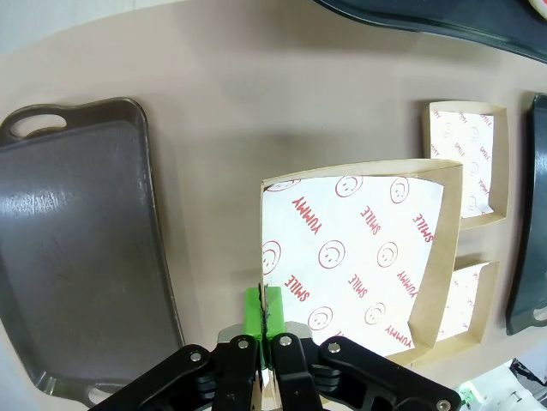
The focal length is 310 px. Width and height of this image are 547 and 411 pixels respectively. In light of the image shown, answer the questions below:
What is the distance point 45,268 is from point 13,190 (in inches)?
4.19

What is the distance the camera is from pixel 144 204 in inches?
11.98

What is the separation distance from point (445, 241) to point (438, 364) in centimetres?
35.8

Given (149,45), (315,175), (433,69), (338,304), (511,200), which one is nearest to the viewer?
(315,175)

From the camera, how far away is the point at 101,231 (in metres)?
0.30

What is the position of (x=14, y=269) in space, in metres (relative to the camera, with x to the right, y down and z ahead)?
(-0.346, 0.085, 0.303)

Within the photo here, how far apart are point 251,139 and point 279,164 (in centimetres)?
3.8

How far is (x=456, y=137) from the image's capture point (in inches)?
12.83

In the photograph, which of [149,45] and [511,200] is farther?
[511,200]

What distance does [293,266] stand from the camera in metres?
0.15

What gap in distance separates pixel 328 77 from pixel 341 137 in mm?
64

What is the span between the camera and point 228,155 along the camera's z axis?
1.001 feet

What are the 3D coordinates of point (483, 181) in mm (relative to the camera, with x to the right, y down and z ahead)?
(275, -32, 341)

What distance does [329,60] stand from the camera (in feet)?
0.97

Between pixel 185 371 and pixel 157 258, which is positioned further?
pixel 157 258

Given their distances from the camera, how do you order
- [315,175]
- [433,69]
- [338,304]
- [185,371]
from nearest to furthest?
[185,371] → [315,175] → [338,304] → [433,69]

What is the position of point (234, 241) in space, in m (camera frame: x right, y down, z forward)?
(-0.041, 0.038, 0.324)

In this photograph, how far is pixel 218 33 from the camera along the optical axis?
278 millimetres

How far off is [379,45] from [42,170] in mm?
403

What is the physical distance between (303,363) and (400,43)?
339 mm

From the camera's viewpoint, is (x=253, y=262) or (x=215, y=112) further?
(x=253, y=262)

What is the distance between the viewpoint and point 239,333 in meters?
0.11

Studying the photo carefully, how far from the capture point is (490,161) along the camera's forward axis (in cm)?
33.7
